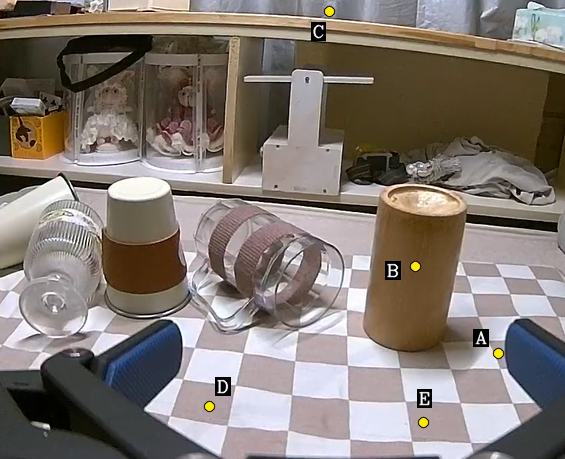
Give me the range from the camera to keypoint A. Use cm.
around 37.3 centimetres

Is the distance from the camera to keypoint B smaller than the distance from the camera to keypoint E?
no

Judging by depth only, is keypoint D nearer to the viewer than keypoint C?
yes

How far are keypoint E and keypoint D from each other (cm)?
around 14.5 centimetres

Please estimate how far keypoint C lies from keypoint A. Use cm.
around 86.6 centimetres

